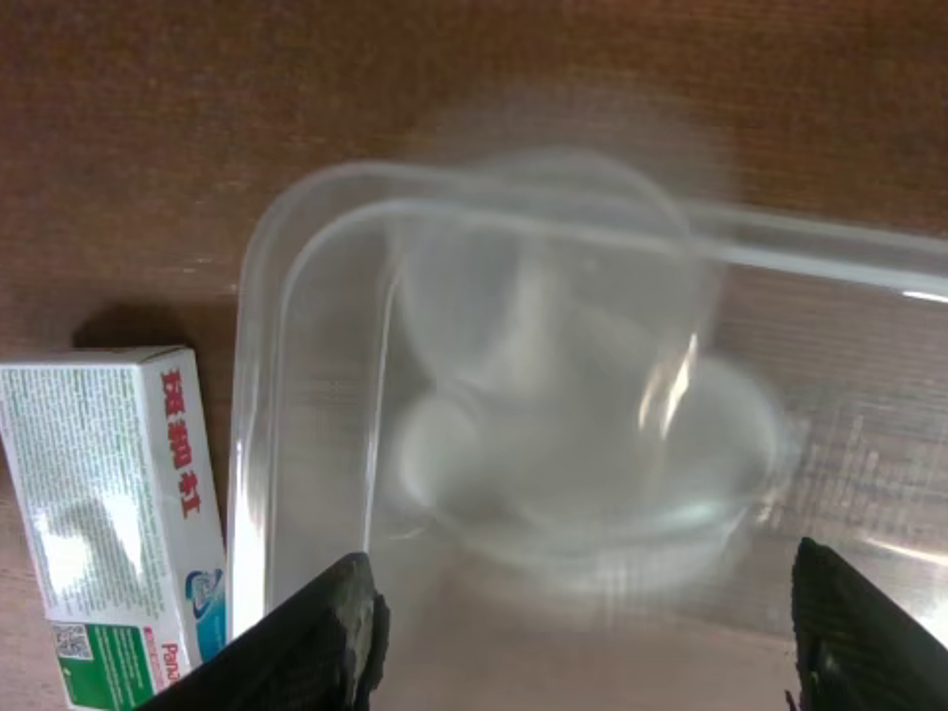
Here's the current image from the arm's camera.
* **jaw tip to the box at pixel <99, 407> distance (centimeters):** 16.3
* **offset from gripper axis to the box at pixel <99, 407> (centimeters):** left by 13.5, then down by 2.1
